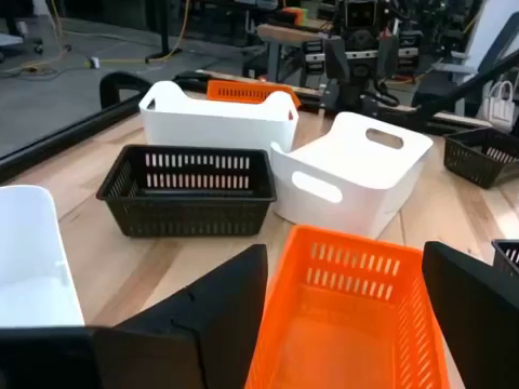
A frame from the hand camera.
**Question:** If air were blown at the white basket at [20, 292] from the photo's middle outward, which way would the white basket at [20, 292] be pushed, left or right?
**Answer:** left

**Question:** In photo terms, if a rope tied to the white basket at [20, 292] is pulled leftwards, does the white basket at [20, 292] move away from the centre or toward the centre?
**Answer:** away from the centre

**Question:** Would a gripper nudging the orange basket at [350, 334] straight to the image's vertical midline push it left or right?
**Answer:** left

